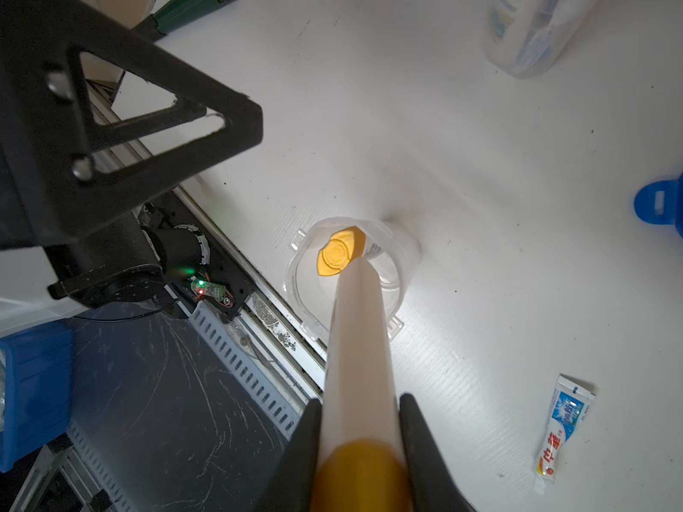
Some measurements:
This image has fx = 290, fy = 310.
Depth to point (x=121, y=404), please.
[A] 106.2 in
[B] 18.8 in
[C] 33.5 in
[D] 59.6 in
[B] 18.8 in
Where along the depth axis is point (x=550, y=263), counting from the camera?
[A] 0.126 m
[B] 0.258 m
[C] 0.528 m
[B] 0.258 m
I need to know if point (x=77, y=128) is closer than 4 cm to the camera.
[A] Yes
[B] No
[B] No
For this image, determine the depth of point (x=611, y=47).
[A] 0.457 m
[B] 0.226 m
[B] 0.226 m
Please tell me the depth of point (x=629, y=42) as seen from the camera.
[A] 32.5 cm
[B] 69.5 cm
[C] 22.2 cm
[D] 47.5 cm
[C] 22.2 cm
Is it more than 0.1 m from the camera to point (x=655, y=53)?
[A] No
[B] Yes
[B] Yes
